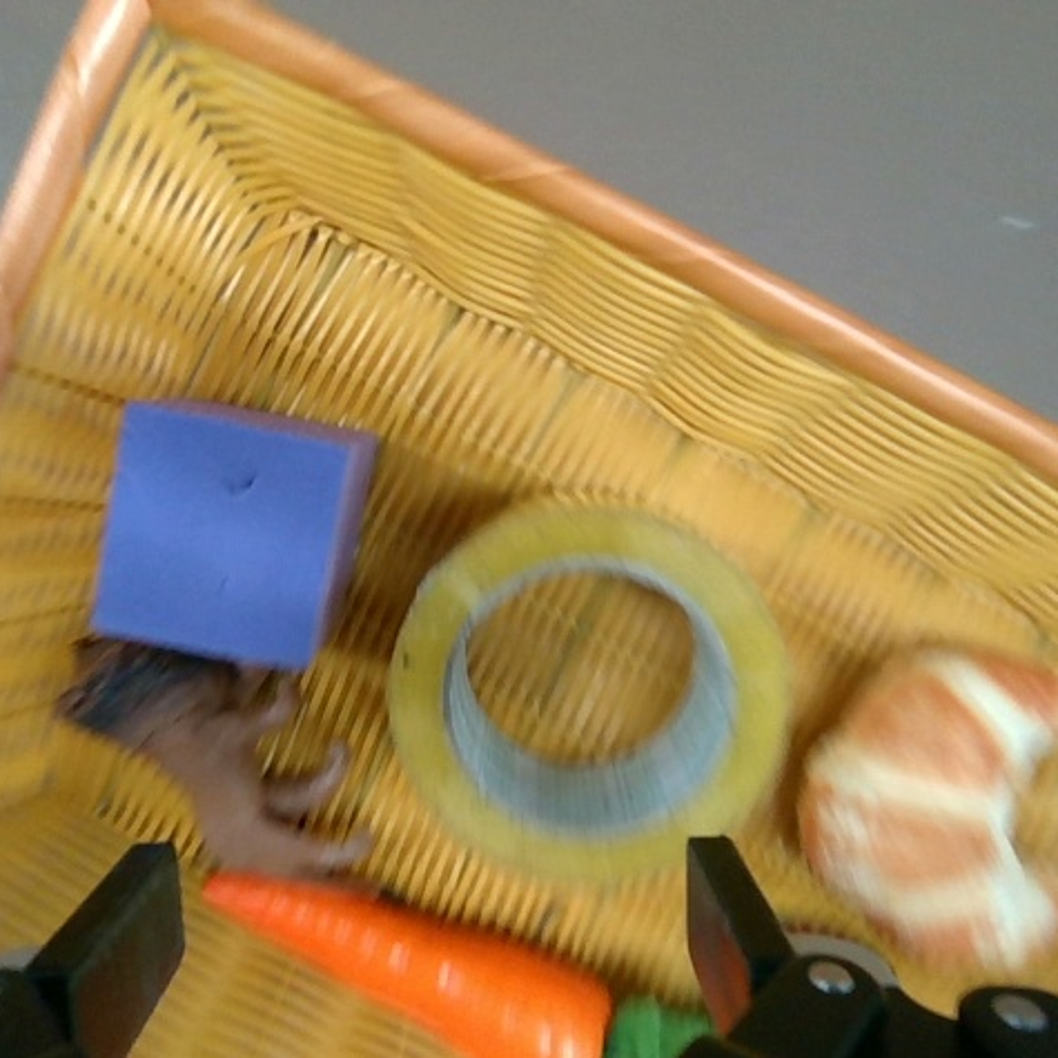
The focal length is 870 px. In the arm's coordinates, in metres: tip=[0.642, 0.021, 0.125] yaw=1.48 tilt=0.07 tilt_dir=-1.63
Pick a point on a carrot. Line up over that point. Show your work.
Carrot: pixel (424, 970)
Where the gripper would land: (483, 671)
Gap right in the image ≈ -0.019 m
Gap up in the image ≈ -0.094 m
Image right, in the arm's axes = (cos(yaw), sin(yaw)) = (cos(1.48), sin(1.48)) = (0.091, 0.996)
Image up, in the arm's axes = (-sin(yaw), cos(yaw)) = (-0.996, 0.091)
Move = gap right · image right + gap up · image up = -0.019 · (0.091, 0.996) + (-0.094) · (-0.996, 0.091) = (0.092, -0.027) m
Goal = tip + move = (0.642, 0.021) + (0.092, -0.027) = (0.734, -0.006) m
Length of the move = √(0.092² + (-0.027)²) = 0.096 m
Lined up before the move (within 0.02 m)? 0.096 ≥ 0.02, so no
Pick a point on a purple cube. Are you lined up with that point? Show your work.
Purple cube: pixel (230, 535)
Where the gripper would land: (483, 671)
Gap right in the image ≈ -0.061 m
Gap up in the image ≈ 0.053 m
Image right, in the arm's axes = (cos(yaw), sin(yaw)) = (cos(1.48), sin(1.48)) = (0.091, 0.996)
Image up, in the arm's axes = (-sin(yaw), cos(yaw)) = (-0.996, 0.091)
Move = gap right · image right + gap up · image up = -0.061 · (0.091, 0.996) + 0.053 · (-0.996, 0.091) = (-0.058, -0.056) m
Goal = tip + move = (0.642, 0.021) + (-0.058, -0.056) = (0.584, -0.035) m
Length of the move = √((-0.058)² + (-0.056)²) = 0.081 m
Lined up (within 0.02 m)? 0.081 ≥ 0.02, so no
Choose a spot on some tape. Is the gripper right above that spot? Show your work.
Tape: pixel (437, 667)
Where the gripper would land: (483, 671)
Gap right in the image ≈ -0.009 m
Gap up in the image ≈ 0.014 m
Image right, in the arm's axes = (cos(yaw), sin(yaw)) = (cos(1.48), sin(1.48)) = (0.091, 0.996)
Image up, in the arm's axes = (-sin(yaw), cos(yaw)) = (-0.996, 0.091)
Move = gap right · image right + gap up · image up = -0.009 · (0.091, 0.996) + 0.014 · (-0.996, 0.091) = (-0.015, -0.008) m
Goal = tip + move = (0.642, 0.021) + (-0.015, -0.008) = (0.627, 0.013) m
Length of the move = √((-0.015)² + (-0.008)²) = 0.017 m
Lined up (within 0.02 m)? 0.017 < 0.02, so yes
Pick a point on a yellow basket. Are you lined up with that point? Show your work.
Yellow basket: pixel (21, 337)
Where the gripper would land: (483, 671)
Gap right in the image ≈ -0.113 m
Gap up in the image ≈ 0.105 m
Image right, in the arm's axes = (cos(yaw), sin(yaw)) = (cos(1.48), sin(1.48)) = (0.091, 0.996)
Image up, in the arm's axes = (-sin(yaw), cos(yaw)) = (-0.996, 0.091)
Move = gap right · image right + gap up · image up = -0.113 · (0.091, 0.996) + 0.105 · (-0.996, 0.091) = (-0.115, -0.103) m
Goal = tip + move = (0.642, 0.021) + (-0.115, -0.103) = (0.527, -0.082) m
Length of the move = √((-0.115)² + (-0.103)²) = 0.154 m
Lined up (within 0.02 m)? 0.154 ≥ 0.02, so no
